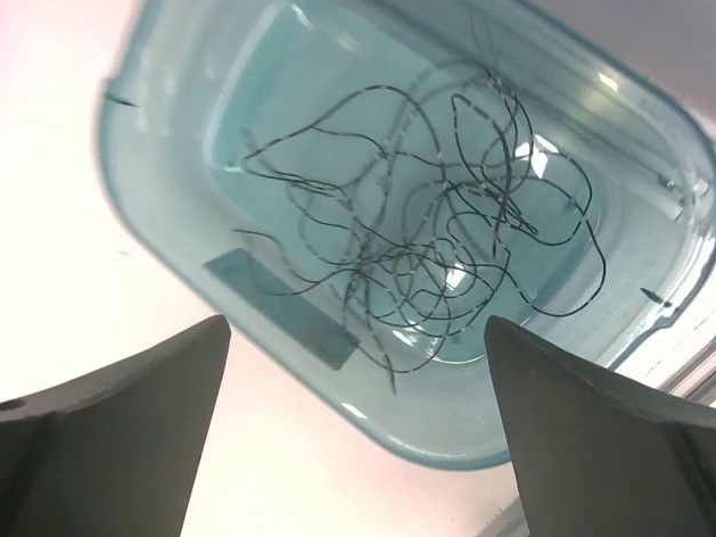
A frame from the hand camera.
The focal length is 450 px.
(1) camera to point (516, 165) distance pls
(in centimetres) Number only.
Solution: 30.9
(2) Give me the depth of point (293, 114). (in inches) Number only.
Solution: 14.3
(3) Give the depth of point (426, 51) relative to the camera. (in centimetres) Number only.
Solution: 31.3
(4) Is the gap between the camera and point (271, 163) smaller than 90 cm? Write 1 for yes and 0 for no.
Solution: 1
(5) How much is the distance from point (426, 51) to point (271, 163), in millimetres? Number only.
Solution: 150
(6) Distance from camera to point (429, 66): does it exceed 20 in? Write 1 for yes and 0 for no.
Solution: 0
